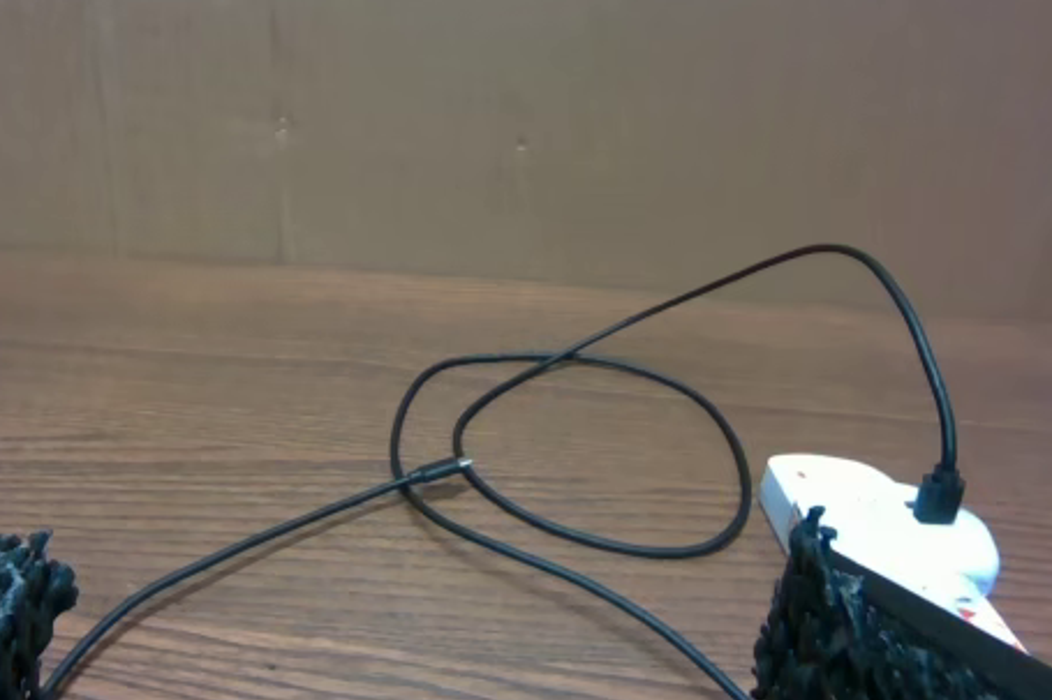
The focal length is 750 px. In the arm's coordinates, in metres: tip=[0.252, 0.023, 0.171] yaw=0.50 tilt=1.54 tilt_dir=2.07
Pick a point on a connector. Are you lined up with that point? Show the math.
Connector: at (939, 493)
Spot straight below the gripper: below the image
Error right in the image ~ 0.202 m
Error up in the image ~ 0.155 m
Image right, in the arm's axes = (cos(yaw), sin(yaw)) = (cos(0.50), sin(0.50)) = (0.878, 0.479)
Image up, in the arm's axes = (-sin(yaw), cos(yaw)) = (-0.479, 0.878)
Move = error right * image right + error up * image up = 0.202 * (0.878, 0.479) + 0.155 * (-0.479, 0.878) = (0.103, 0.233) m
Goal = tip + move = (0.252, 0.023) + (0.103, 0.233) = (0.355, 0.256) m
Distance to move = sqrt(0.103**2 + 0.233**2) = 0.255 m
Lined up (within 0.02 m)? 0.255 >= 0.02, so no
